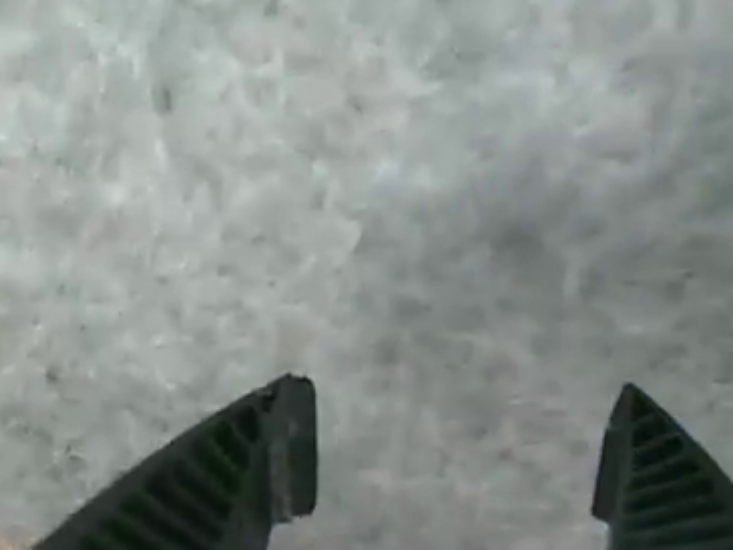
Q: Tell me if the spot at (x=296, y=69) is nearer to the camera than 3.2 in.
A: no
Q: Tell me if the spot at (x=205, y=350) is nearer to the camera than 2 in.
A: no
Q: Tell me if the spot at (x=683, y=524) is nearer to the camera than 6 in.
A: yes
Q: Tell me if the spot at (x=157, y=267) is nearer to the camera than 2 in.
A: no
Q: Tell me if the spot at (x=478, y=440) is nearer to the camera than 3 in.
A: no
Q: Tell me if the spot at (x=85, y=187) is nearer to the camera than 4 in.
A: no
